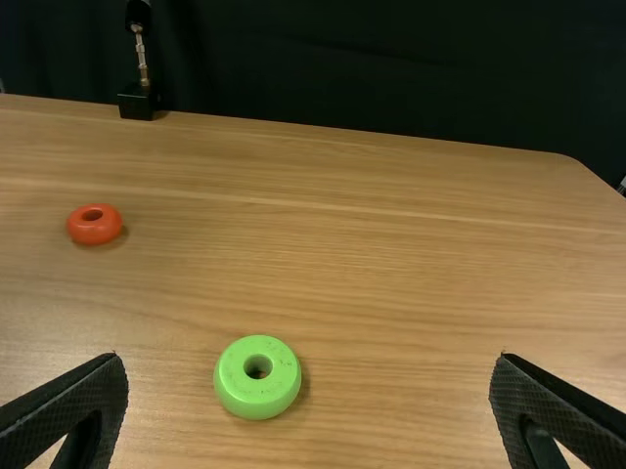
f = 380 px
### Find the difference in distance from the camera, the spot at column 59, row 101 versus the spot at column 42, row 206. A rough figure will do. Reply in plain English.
It's 21 centimetres deeper.

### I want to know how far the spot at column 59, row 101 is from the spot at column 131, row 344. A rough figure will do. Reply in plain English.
Looks like 49 centimetres.

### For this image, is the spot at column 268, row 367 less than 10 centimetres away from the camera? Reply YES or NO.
NO.

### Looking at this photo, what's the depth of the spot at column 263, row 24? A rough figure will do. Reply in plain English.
56 centimetres, roughly.

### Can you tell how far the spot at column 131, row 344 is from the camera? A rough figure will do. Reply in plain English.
26 centimetres or so.

